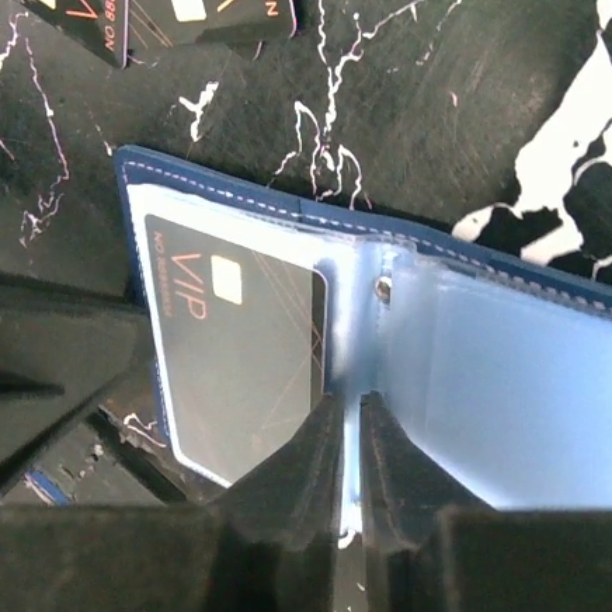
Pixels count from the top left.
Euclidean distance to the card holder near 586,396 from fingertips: 6 cm
